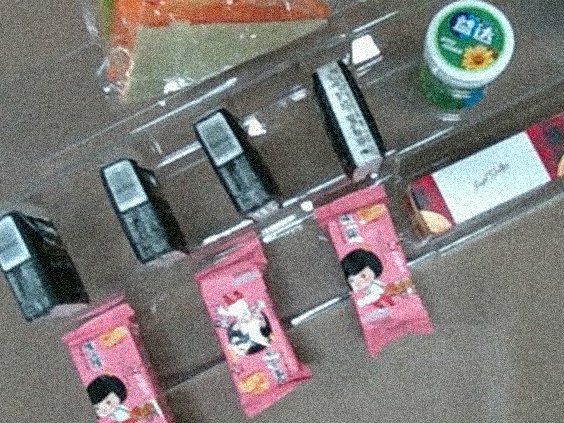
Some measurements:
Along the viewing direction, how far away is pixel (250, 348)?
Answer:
I'd estimate 49.1cm.
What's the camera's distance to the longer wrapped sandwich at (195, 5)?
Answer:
34.6cm, roughly.
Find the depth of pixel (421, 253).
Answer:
Close to 54.5cm.
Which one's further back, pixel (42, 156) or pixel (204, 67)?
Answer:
Pixel (42, 156) is more distant.
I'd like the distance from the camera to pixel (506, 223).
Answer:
Roughly 54.1cm from the viewpoint.
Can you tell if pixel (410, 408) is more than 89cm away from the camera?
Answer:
nope
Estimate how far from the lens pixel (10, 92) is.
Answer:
60.3cm or so.
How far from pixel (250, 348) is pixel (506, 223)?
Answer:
24.2cm
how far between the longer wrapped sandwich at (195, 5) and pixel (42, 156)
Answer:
Around 30.8cm.
